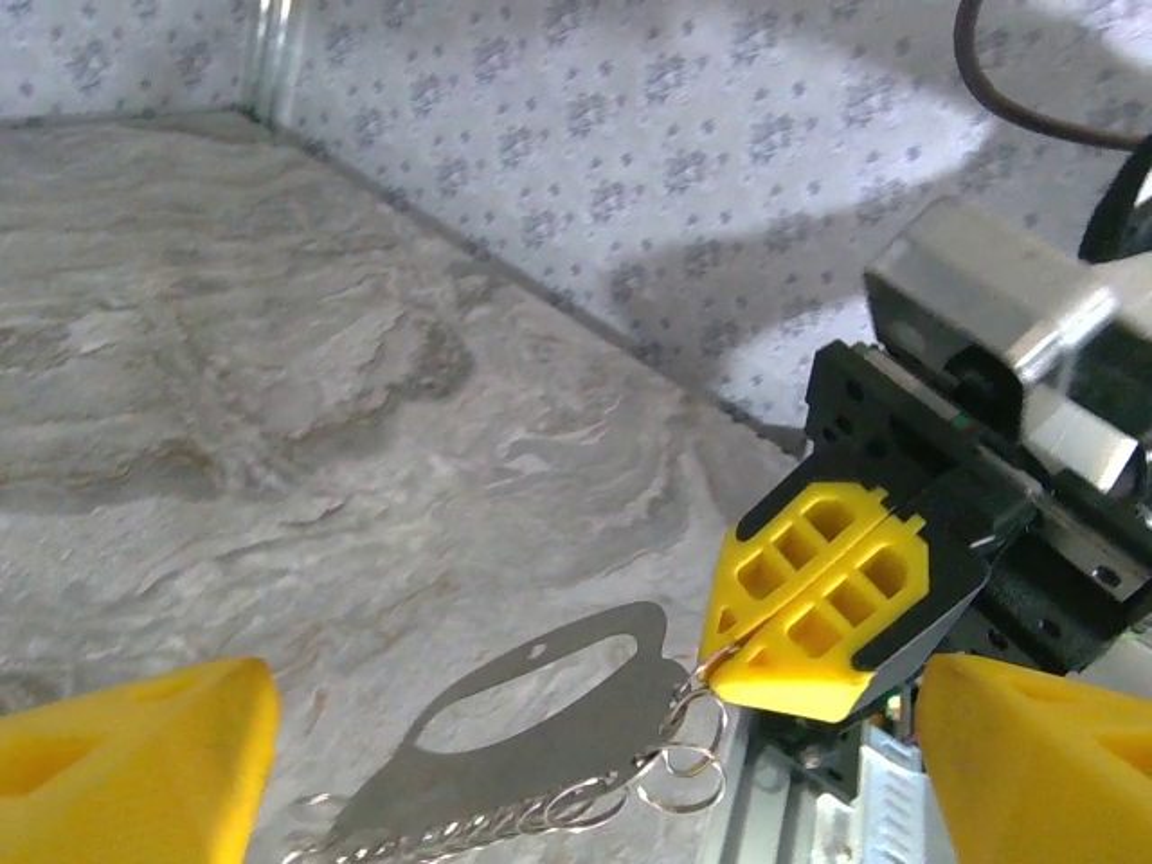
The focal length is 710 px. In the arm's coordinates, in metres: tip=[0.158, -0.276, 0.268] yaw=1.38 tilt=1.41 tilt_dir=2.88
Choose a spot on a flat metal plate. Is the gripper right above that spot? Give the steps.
Flat metal plate: pixel (540, 720)
Where the gripper would land: below the image
Error right in the image ~ 0.074 m
Error up in the image ~ 0.158 m
Image right, in the arm's axes = (cos(yaw), sin(yaw)) = (cos(1.38), sin(1.38)) = (0.190, 0.982)
Image up, in the arm's axes = (-sin(yaw), cos(yaw)) = (-0.982, 0.190)
Move = error right * image right + error up * image up = 0.074 * (0.190, 0.982) + 0.158 * (-0.982, 0.190) = (-0.141, 0.103) m
Target = tip + move = (0.158, -0.276) + (-0.141, 0.103) = (0.017, -0.173) m
Distance to move = sqrt((-0.141)**2 + 0.103**2) = 0.175 m
Lined up (within 0.02 m)? 0.175 >= 0.02, so no
